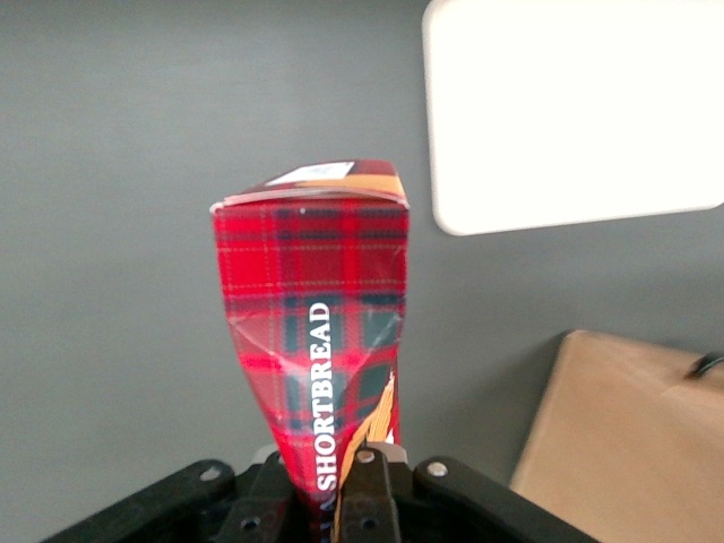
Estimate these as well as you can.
Find the distance between the box at (311, 328) and the camera. Report lengths in millimeters.
approx. 89 mm

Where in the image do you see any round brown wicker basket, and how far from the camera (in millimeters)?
No round brown wicker basket in view, so I can't say.

Tell me the distance between the spot at (147, 95) and the spot at (537, 53). Report lengths in millimeters.
approx. 432 mm

